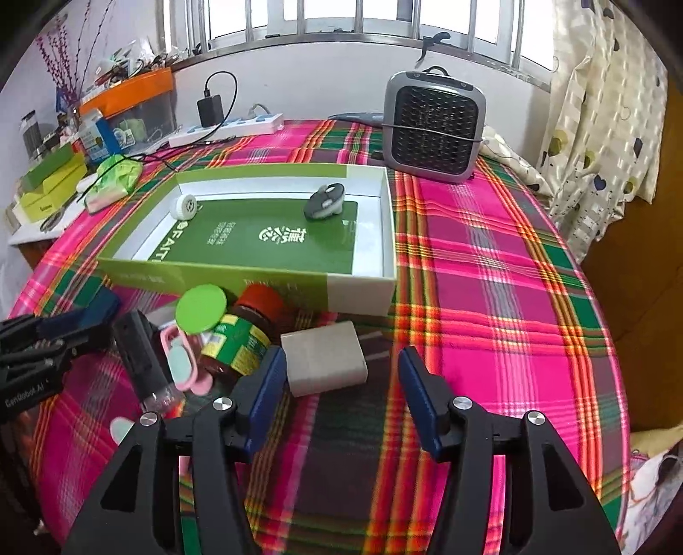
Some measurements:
**Question:** pixel column 311, row 477 or pixel column 427, row 223 nearer to camera
Answer in a sentence.
**Answer:** In the depth comparison of pixel column 311, row 477 and pixel column 427, row 223, the closer one is pixel column 311, row 477.

**Question:** Is pixel column 168, row 397 farther from the camera than pixel column 521, row 383? Answer yes or no.
**Answer:** No.

**Question:** Is pixel column 477, row 287 further away from the camera than pixel column 302, row 392? Answer yes or no.
**Answer:** Yes.

**Question:** Tell me how far into the scene pixel column 542, row 405 sits, measured from the camera. Answer in a sentence.
**Answer:** Pixel column 542, row 405 sits 11.7 cm from the camera.

**Question:** Let me check the distance from pixel column 302, row 392 to pixel column 427, row 223. Answer in a sentence.
**Answer:** Pixel column 427, row 223 lies at a distance from pixel column 302, row 392 of about 18.2 cm.

**Question:** distance from pixel column 521, row 383 to pixel column 477, row 287? Reply in plain English.
**Answer:** Straight-line distance, pixel column 521, row 383 to pixel column 477, row 287: 8.0 cm.

